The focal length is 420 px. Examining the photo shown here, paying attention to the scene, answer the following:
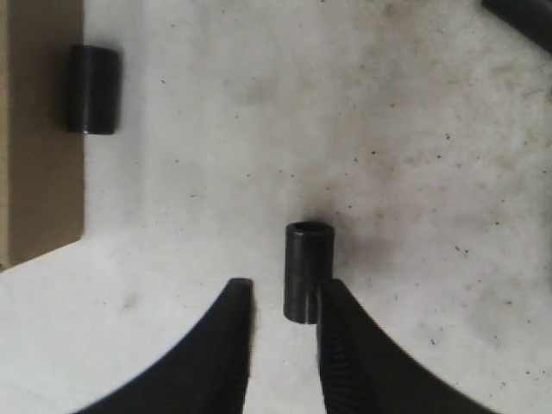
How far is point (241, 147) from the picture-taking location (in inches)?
6.71

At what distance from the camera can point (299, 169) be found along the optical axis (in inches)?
6.51

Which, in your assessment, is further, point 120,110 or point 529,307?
point 120,110

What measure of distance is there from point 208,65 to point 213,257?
0.079 m

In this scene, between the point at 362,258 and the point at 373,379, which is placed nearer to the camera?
the point at 373,379

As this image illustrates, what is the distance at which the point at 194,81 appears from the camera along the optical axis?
0.566ft

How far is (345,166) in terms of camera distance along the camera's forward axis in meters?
0.160

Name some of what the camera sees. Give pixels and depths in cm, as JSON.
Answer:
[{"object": "upright sleeve", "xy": [309, 272], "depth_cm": 15.3}]

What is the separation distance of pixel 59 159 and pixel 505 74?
0.555 ft

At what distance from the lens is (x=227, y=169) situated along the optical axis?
0.568 feet

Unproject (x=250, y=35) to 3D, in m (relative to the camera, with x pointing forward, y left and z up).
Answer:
(0.164, 0.010, 0.059)

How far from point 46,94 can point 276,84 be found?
0.088m

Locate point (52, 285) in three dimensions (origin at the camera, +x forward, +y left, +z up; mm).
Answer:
(203, 106, -46)

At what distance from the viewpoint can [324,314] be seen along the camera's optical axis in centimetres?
10.2

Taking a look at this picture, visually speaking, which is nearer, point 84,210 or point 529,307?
point 529,307

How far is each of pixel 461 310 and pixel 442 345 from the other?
0.60 inches

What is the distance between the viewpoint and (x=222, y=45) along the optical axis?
0.550 ft

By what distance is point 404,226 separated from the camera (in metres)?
0.157
